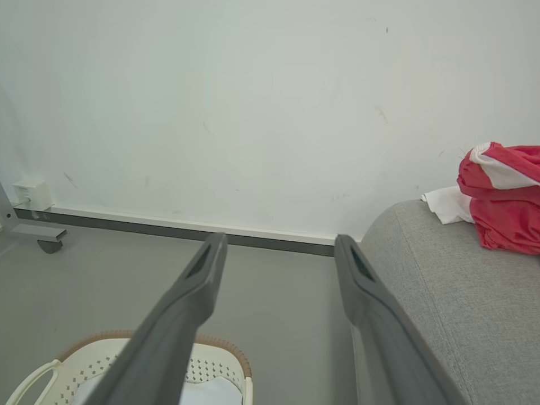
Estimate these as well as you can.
viewer distance to the surface at (x=43, y=109) ... 786 mm
the surface at (x=440, y=333)/the surface at (x=248, y=244) closer to camera ... The surface at (x=440, y=333)
the surface at (x=323, y=213) camera depth ... 772 mm
